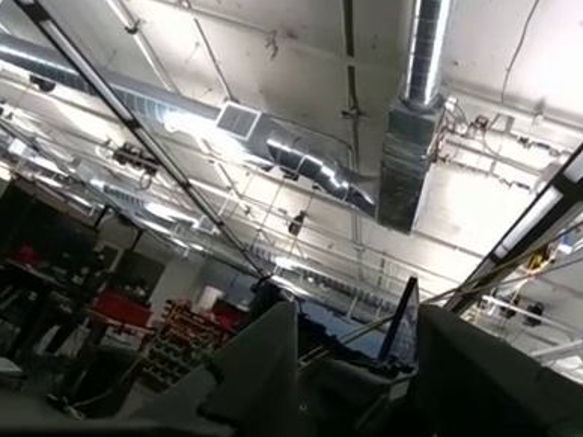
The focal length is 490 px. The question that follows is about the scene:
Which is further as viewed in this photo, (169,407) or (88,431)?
(169,407)

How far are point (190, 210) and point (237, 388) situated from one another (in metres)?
4.918

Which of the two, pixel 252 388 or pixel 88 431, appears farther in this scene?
pixel 252 388

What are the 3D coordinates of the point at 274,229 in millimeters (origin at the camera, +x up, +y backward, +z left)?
(-115, -4965, 162)

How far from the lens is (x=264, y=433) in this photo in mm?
69

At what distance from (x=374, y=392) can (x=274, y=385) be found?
361 millimetres

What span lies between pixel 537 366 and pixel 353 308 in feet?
15.864

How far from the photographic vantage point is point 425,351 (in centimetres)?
9.5

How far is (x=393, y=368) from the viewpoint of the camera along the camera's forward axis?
48.1cm

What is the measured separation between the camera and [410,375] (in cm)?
45.4

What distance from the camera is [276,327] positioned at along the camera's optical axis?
90 millimetres

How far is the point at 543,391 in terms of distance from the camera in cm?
6.4

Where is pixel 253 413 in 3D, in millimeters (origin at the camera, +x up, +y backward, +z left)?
(-25, -63, 5)

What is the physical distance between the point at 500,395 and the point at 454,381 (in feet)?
0.052

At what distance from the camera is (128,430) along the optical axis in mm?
36

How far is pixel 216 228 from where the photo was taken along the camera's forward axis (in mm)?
4890

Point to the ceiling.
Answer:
(348,275)

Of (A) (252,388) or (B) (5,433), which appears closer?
(B) (5,433)
